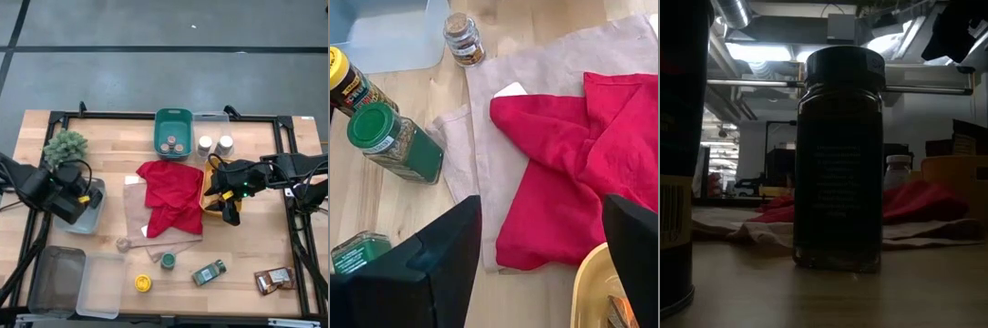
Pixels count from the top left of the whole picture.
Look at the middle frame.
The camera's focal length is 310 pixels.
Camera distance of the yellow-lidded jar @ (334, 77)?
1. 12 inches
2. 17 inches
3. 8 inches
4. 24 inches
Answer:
1
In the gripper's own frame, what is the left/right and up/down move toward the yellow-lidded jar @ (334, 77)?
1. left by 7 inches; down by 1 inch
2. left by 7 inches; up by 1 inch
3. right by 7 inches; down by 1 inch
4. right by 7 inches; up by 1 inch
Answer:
2
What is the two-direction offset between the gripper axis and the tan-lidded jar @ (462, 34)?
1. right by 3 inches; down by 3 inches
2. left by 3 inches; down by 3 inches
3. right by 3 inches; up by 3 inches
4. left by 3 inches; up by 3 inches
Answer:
4
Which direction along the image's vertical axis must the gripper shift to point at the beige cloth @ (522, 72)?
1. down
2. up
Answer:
2
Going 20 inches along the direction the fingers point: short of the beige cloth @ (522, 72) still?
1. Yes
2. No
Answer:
2
